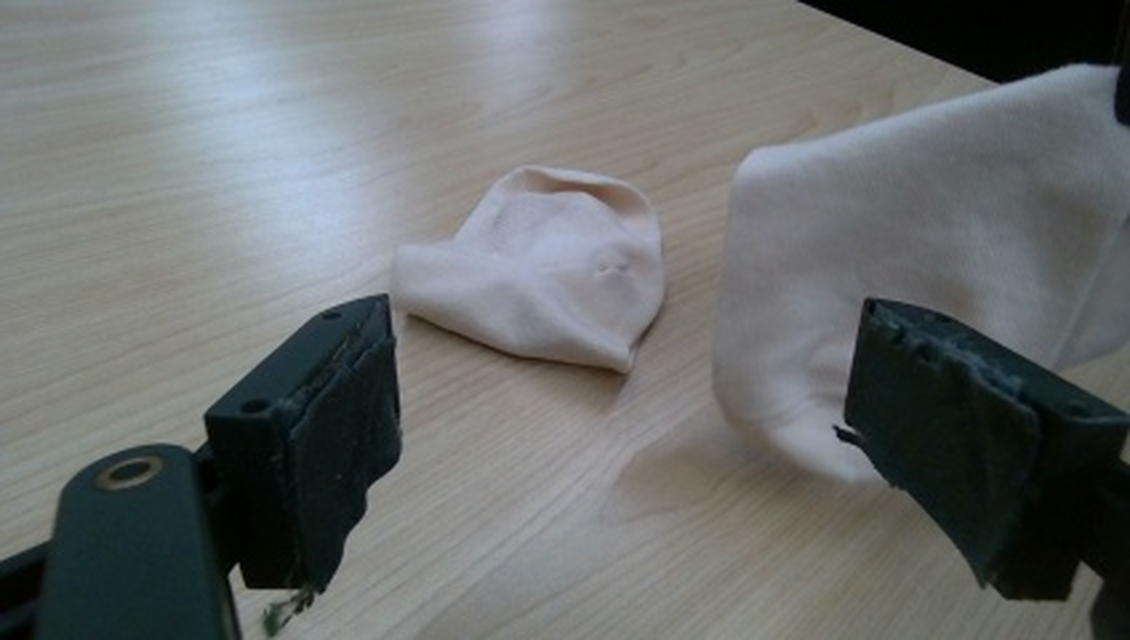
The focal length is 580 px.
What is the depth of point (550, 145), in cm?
29.6
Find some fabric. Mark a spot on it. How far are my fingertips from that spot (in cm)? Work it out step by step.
Where the fingertips would meet: at (614, 358), depth ≈ 11.4 cm
Fabric: at (539, 284), depth ≈ 19.3 cm
Forward = object depth − fingertip depth = 19.3 − 11.4 = 7.9 cm
Right of the fingertips ≈ -1.8 cm
Down from the fingertips ≈ -2.0 cm
Straight-line distance = √(forward² + right² + down²) = √(7.9² + (-1.8)² + (-2.0)²) = 8.3 cm
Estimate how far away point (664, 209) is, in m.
0.27
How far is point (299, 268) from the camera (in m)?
0.21
